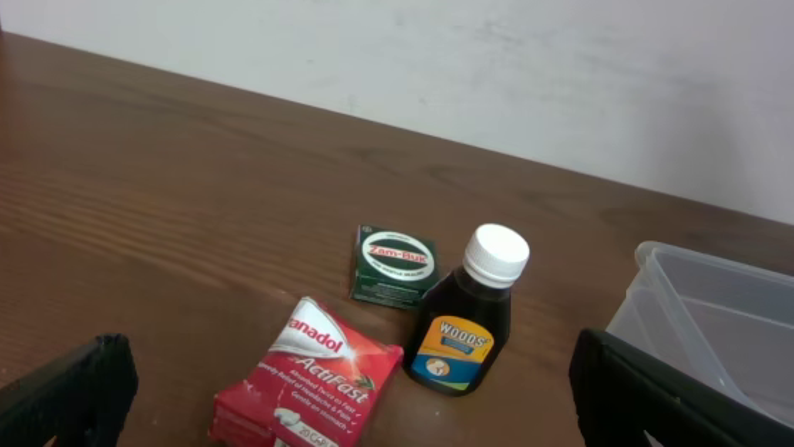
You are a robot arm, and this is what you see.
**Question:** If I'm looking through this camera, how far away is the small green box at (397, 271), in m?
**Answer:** 0.335

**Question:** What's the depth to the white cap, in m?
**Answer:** 0.230

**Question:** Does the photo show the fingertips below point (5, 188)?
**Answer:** yes

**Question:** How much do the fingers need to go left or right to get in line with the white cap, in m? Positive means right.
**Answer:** +0.077

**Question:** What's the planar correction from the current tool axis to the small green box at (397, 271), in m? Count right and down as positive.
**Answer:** (+0.041, +0.127)

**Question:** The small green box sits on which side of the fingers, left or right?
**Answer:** right

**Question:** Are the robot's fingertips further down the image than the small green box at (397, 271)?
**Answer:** yes

